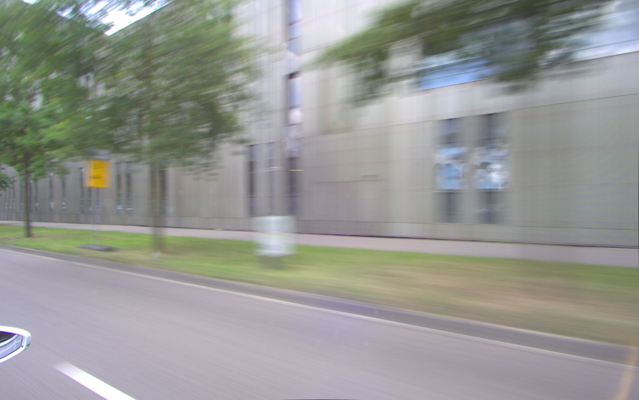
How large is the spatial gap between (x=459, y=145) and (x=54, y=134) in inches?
556

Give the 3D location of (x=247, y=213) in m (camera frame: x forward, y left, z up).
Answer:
(17.27, 3.85, -0.36)

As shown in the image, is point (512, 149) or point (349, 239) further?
point (349, 239)

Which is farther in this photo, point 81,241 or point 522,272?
point 81,241

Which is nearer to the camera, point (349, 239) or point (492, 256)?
point (492, 256)

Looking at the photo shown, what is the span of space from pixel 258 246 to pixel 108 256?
14.2ft

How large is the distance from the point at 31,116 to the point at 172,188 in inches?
309

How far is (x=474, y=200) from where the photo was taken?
11485 mm

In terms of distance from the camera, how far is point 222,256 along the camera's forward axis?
9627mm

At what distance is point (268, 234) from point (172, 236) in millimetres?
9347

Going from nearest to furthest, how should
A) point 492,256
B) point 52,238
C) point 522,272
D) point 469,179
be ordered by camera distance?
point 522,272, point 492,256, point 469,179, point 52,238

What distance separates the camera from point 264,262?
7276 millimetres

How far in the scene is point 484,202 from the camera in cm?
1135

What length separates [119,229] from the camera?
20.0 meters

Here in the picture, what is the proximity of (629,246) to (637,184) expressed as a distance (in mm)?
1722

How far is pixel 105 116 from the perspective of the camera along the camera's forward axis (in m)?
8.92

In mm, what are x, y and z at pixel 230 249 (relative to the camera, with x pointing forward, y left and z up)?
(10732, 2932, -1359)

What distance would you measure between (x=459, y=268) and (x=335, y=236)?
7.18 metres

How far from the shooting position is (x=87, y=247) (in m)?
10.8

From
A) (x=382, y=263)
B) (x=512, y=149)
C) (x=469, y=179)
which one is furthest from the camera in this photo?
(x=469, y=179)

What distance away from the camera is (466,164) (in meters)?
11.6

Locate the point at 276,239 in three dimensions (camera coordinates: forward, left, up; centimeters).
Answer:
(750, 99, -74)

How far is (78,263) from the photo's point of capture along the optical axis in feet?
29.8
